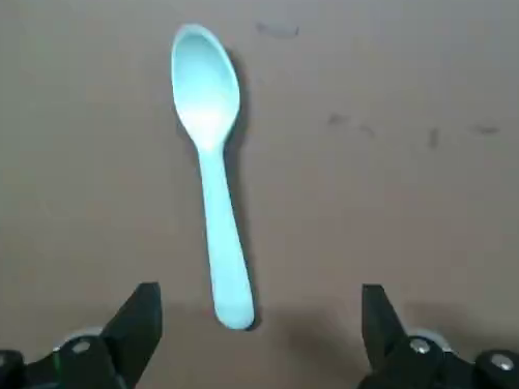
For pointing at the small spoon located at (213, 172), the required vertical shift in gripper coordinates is up.
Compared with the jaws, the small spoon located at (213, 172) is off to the left.
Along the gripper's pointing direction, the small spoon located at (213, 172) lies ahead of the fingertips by 4.3 cm.
